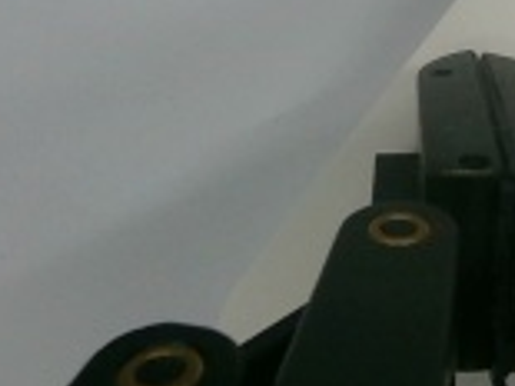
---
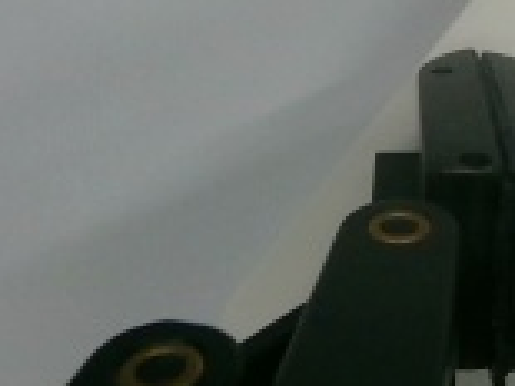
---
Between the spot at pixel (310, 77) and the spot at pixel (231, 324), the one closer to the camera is the spot at pixel (231, 324).
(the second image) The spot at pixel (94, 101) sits 0.151 m from the camera.
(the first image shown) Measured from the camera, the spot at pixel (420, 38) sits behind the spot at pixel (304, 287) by 0.045 m.
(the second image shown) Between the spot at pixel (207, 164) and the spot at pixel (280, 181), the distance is 0.014 m.
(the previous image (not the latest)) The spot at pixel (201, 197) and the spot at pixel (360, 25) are 0.047 m apart.
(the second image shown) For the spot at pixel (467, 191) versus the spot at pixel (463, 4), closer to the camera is the spot at pixel (467, 191).
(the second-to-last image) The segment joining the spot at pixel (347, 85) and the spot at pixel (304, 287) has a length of 0.059 m.
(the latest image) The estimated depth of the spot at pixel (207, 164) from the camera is 0.145 m.
